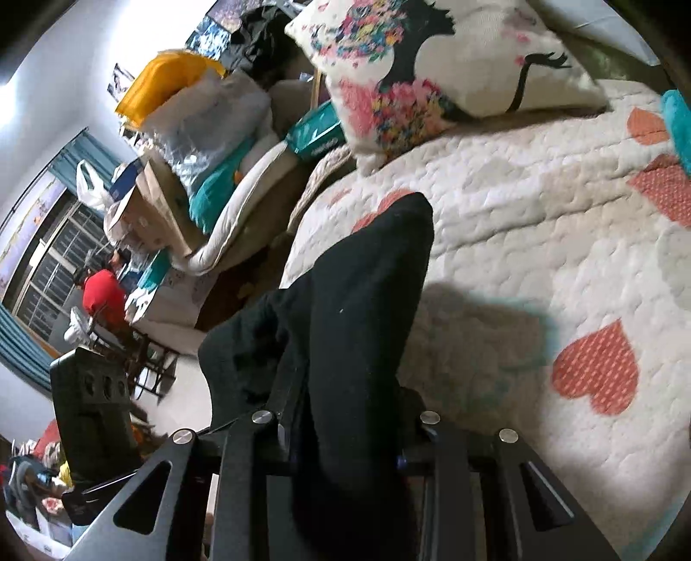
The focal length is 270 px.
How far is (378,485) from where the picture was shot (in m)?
0.08

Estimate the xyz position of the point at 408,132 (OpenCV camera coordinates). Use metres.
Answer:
(0.085, -0.211, 0.285)

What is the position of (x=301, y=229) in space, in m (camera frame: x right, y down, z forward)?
(-0.067, -0.112, 0.430)

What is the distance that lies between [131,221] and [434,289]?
113.4 centimetres

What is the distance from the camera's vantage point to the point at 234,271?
1203 mm

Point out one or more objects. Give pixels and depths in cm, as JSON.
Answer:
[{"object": "pants", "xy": [345, 311], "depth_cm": 11.6}, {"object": "bed cover", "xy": [539, 225], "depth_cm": 16.1}, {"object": "cardboard box", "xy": [151, 207], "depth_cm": 66.6}]

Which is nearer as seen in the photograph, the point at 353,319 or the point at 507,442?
the point at 507,442

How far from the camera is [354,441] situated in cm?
8.6

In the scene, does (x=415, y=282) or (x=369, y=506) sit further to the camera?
(x=415, y=282)

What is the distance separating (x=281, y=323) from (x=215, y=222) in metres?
0.57

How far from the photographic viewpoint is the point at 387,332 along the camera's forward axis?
0.11 meters

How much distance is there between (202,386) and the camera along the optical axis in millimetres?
1164

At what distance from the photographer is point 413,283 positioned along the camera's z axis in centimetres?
11.3

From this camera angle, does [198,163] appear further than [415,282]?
Yes

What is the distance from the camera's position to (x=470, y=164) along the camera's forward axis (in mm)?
237

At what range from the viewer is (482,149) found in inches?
9.17

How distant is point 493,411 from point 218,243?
0.63 metres

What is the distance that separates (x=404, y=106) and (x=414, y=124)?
2.8 centimetres
